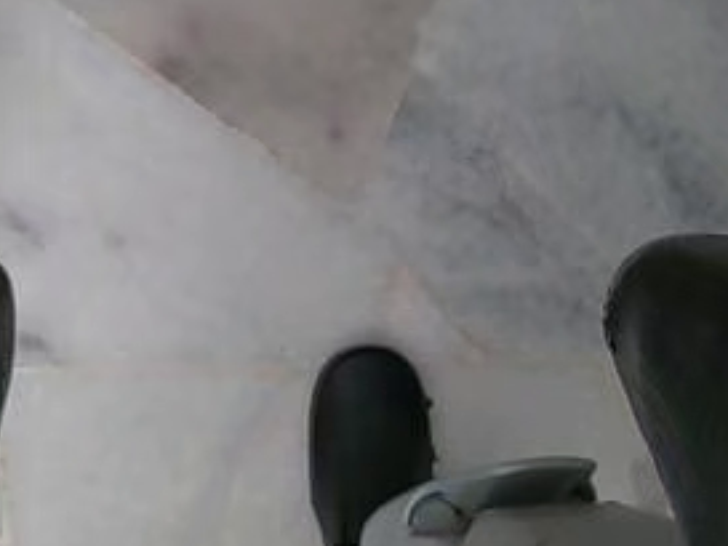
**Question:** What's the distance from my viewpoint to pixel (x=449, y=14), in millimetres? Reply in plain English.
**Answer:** The depth of pixel (x=449, y=14) is 644 millimetres.

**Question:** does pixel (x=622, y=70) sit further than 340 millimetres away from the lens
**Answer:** yes

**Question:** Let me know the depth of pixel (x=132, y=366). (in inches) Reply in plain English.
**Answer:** From where the picture was taken, pixel (x=132, y=366) is about 25.2 inches away.

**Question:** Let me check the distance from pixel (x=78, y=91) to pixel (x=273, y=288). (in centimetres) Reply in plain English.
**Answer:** Pixel (x=78, y=91) and pixel (x=273, y=288) sit about 16.7 centimetres from each other.

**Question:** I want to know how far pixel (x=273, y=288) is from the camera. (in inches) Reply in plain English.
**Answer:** In this image, the depth of pixel (x=273, y=288) is roughly 25.4 inches.

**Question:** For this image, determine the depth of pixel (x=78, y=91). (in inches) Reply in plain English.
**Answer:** The depth of pixel (x=78, y=91) is 24.8 inches.

